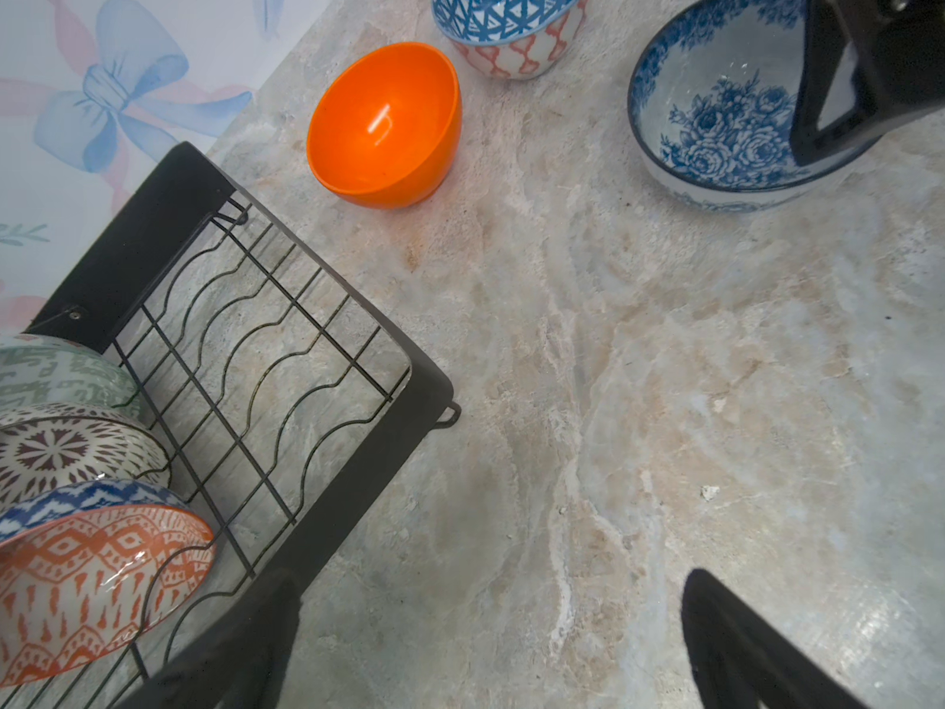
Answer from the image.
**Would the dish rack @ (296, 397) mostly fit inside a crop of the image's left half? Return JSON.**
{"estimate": "yes"}

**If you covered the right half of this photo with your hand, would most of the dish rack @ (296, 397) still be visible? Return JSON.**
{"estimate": "yes"}

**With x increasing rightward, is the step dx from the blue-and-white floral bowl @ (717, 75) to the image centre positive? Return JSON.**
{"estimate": "no"}

